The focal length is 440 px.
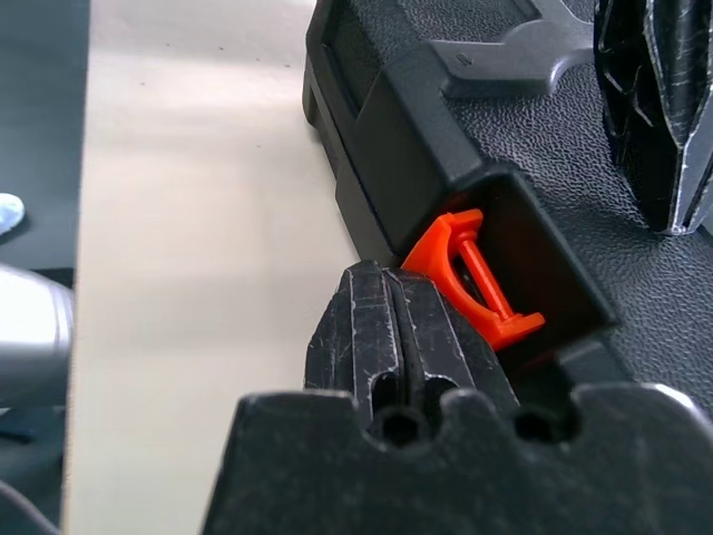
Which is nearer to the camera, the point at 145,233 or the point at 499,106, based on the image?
the point at 499,106

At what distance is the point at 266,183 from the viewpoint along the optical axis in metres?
0.175

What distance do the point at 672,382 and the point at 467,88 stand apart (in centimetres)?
8.4

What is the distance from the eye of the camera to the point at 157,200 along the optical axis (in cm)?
15.9

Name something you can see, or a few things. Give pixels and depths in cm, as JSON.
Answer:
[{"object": "small orange latch", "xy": [475, 278], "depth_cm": 10.2}]

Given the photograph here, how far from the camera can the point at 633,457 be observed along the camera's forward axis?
2.11 inches

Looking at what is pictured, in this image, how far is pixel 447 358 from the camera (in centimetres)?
6.8

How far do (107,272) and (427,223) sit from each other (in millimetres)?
102

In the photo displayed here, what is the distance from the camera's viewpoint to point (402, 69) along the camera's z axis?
0.398 ft

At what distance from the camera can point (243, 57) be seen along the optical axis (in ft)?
0.702

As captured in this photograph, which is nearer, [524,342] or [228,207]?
[524,342]

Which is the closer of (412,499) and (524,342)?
(412,499)

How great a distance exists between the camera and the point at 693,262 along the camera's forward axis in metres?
0.102

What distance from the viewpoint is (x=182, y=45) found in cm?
20.7

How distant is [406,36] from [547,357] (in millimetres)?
101

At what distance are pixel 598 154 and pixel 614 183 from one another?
10mm

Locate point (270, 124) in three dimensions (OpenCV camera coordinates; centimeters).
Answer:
(-3.5, -6.2, 19.4)

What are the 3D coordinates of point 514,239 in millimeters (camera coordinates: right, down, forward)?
(38, -6, 102)
